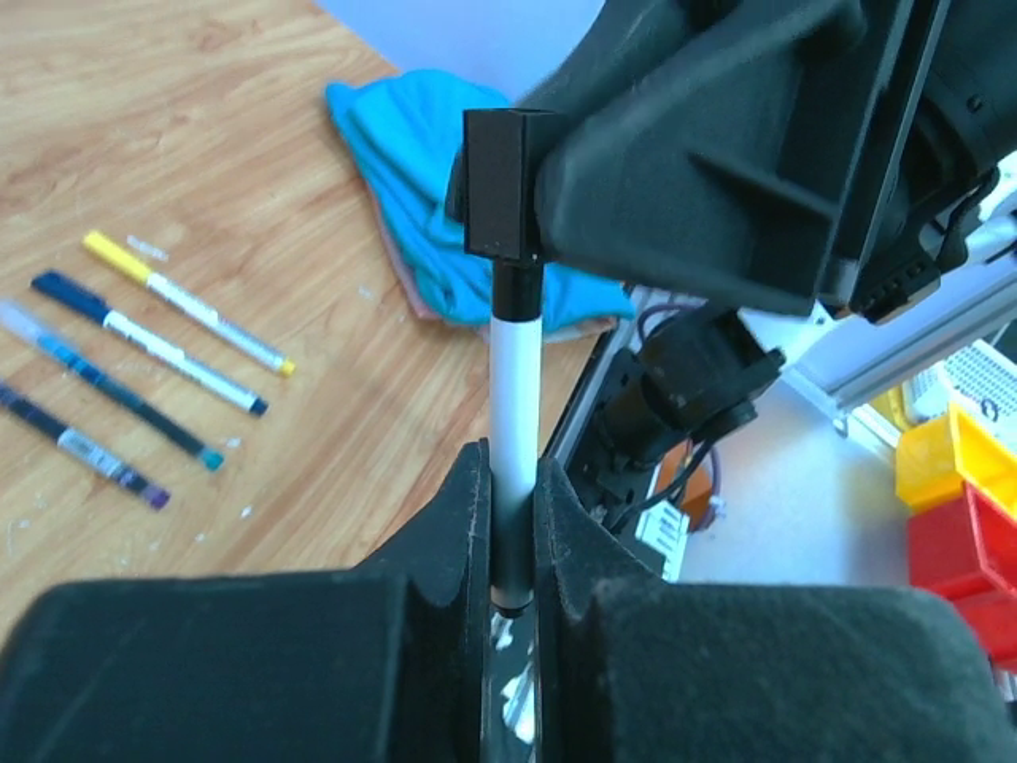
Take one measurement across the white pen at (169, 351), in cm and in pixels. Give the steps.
True size ≈ 14.0 cm
Edge pixels: (38, 275), (266, 407)
Apparent size = sqrt((266 - 38)^2 + (407 - 275)^2) = 263 px
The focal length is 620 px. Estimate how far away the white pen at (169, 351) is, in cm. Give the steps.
Depth = focal length * true size / apparent size = 620 * 14.0 / 263 = 33.0 cm
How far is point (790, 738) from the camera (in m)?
0.029
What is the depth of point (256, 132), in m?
0.496
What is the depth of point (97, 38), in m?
0.462
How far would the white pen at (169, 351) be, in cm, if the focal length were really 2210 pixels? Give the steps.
Depth = focal length * true size / apparent size = 2210 * 14.0 / 263 = 117.6 cm
